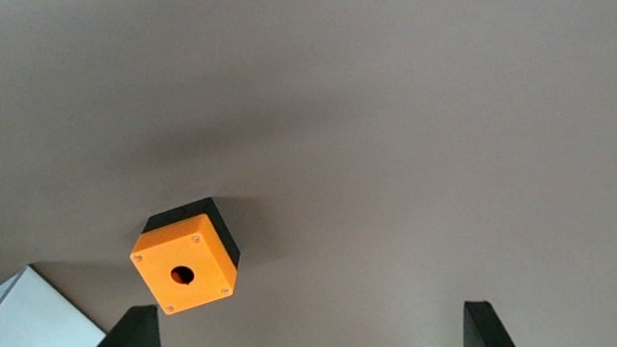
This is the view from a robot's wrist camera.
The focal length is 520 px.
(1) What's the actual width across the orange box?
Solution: 9.5 cm
